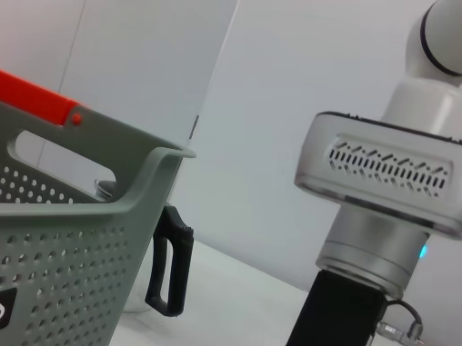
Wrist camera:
Q1. Find the distance between the black handle and the camera.
A1. around 53.7 cm

Q2. What's the physical length of the black handle?
A2. around 10.4 cm

